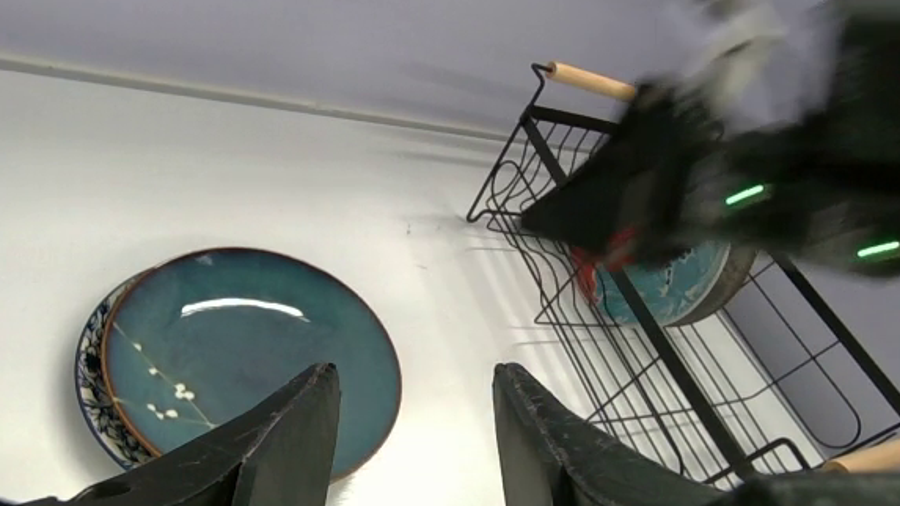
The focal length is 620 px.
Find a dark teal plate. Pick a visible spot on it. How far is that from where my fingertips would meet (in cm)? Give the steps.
Where the fingertips would meet: pixel (413, 372), depth ~ 14.9 cm
Dark teal plate: pixel (237, 352), depth ~ 45.4 cm
Forward = object depth - fingertip depth = 45.4 - 14.9 = 30.5 cm
Right of the fingertips ~ -14.2 cm
Down from the fingertips ~ 1.8 cm
Total distance = sqrt(forward**2 + right**2 + down**2) = sqrt(30.5**2 + (-14.2)**2 + 1.8**2) = 33.7 cm
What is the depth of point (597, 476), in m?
0.077
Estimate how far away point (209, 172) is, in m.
0.578
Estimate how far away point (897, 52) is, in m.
0.220
